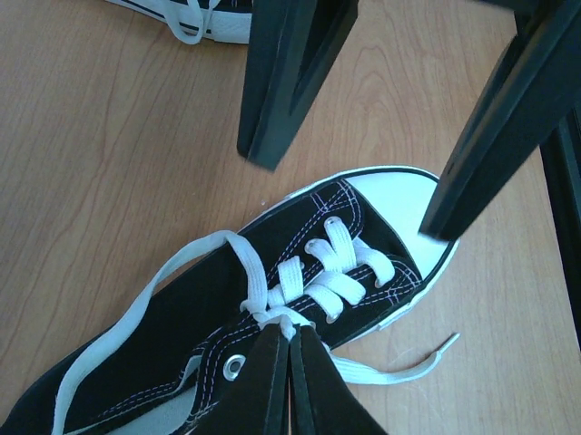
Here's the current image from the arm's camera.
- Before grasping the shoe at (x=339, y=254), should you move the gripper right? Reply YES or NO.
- YES
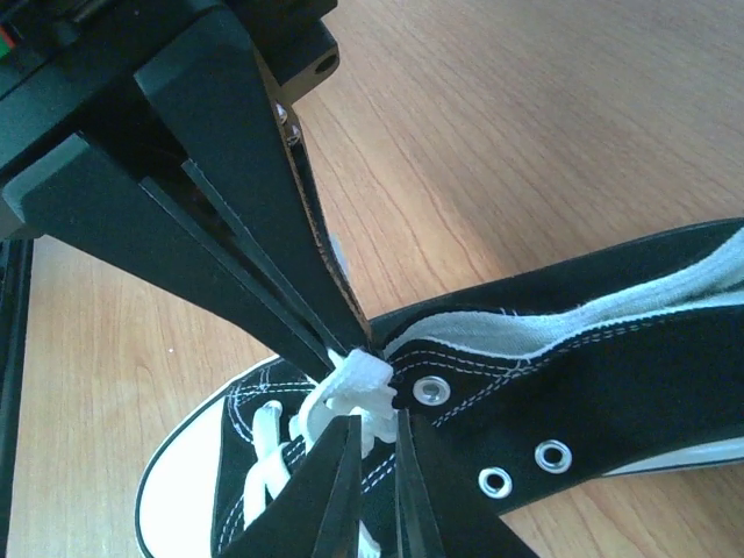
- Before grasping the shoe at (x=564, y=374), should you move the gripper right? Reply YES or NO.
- YES
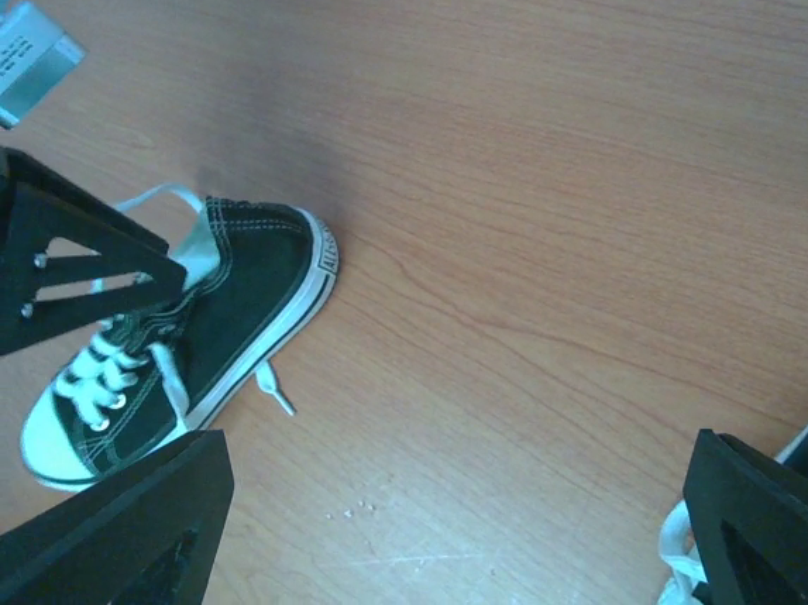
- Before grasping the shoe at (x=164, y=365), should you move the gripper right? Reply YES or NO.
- NO
